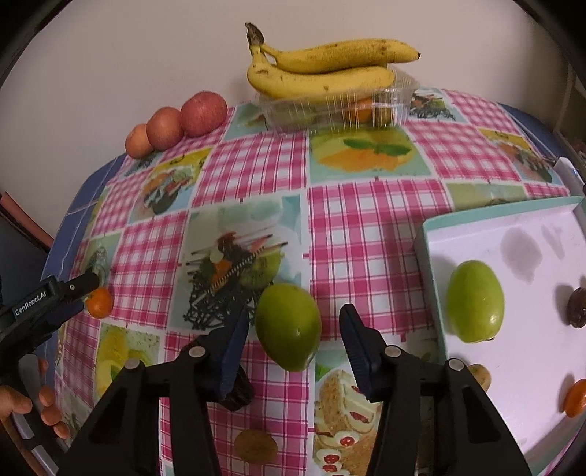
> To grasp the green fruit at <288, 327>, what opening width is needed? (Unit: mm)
38 millimetres, roughly.
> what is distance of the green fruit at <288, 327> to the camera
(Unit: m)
It's about 0.114 metres away.
